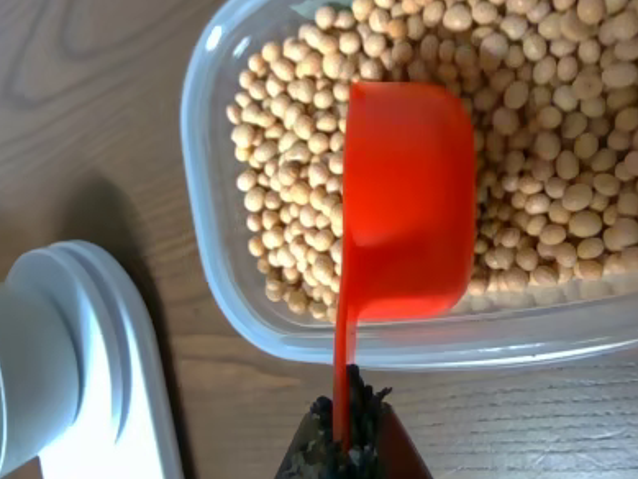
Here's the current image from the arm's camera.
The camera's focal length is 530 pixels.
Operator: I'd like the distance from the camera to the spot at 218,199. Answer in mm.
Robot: around 185 mm
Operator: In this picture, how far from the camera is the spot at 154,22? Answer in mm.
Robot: around 313 mm
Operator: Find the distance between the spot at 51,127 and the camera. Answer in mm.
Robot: around 393 mm
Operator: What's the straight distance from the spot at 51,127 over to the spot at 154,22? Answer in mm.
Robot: around 135 mm
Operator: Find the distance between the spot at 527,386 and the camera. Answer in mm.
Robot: around 191 mm
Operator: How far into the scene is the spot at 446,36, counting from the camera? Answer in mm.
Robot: around 148 mm
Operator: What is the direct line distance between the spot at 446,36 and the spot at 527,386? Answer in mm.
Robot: around 125 mm
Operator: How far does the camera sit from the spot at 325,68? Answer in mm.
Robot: around 166 mm
